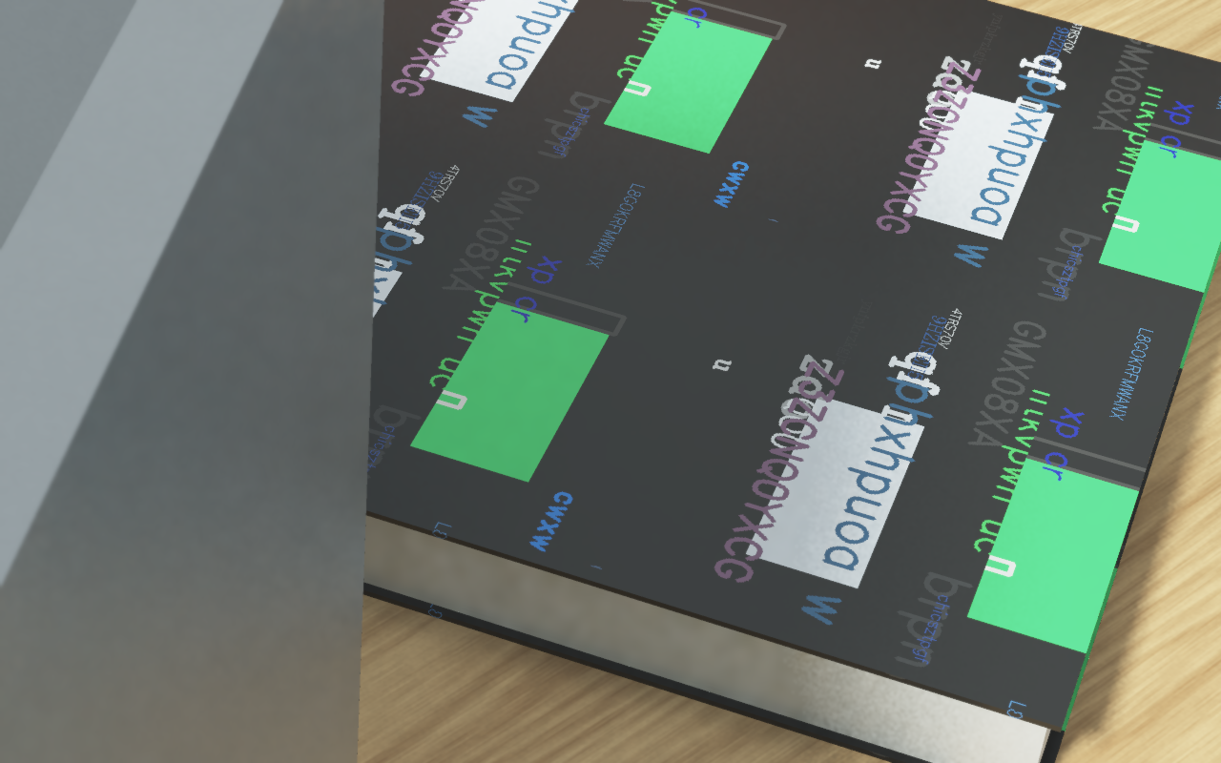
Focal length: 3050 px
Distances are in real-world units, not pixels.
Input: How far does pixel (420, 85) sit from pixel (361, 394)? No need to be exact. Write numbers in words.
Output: Seventeen centimetres.
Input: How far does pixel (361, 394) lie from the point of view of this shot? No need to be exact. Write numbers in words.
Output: Thirty-five centimetres.
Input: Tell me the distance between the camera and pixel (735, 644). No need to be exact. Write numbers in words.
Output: Forty-four centimetres.
